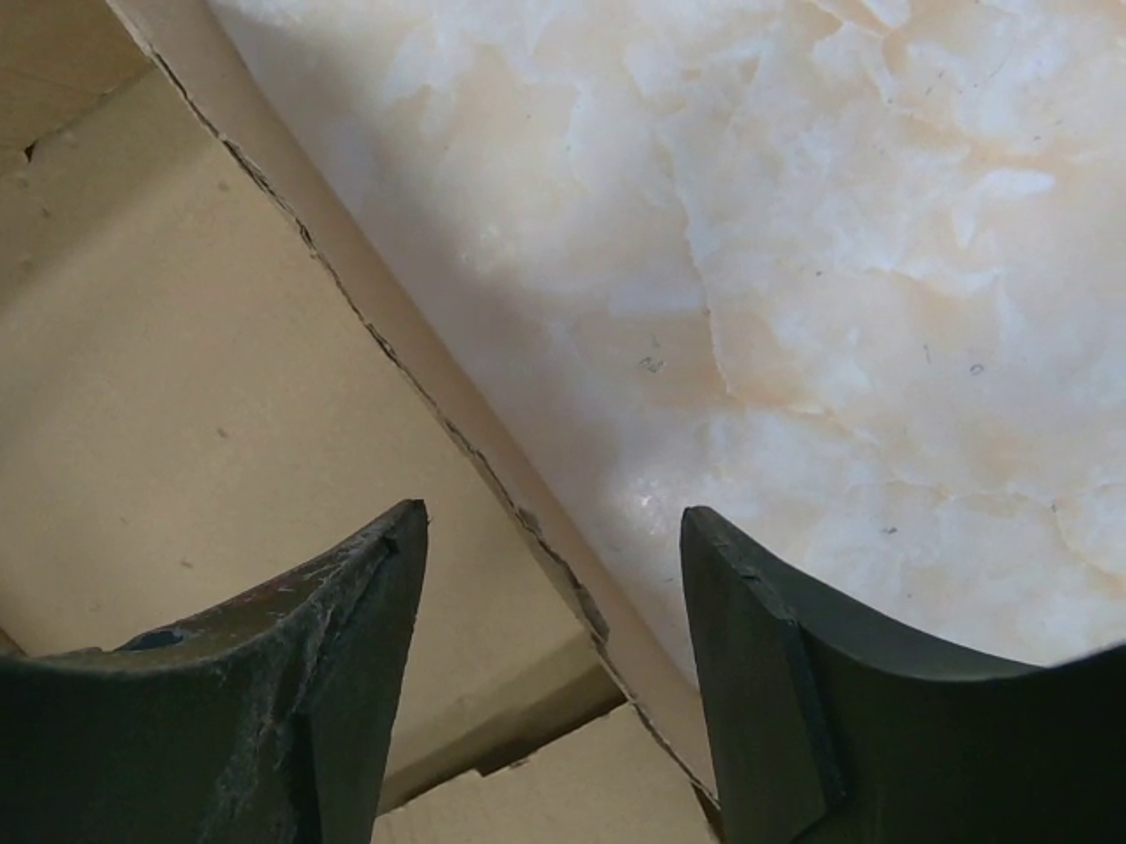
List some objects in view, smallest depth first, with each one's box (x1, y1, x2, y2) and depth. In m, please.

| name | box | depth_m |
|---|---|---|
| brown cardboard box | [0, 70, 619, 805] | 0.200 |
| brown cardboard box | [373, 707, 716, 844] | 0.232 |

